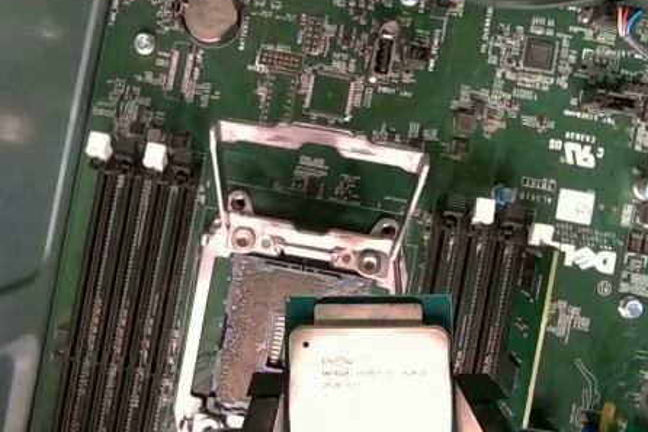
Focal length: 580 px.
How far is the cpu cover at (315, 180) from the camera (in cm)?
20.7
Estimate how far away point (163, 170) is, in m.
0.209
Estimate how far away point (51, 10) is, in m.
0.183
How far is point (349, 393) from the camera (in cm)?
13.8
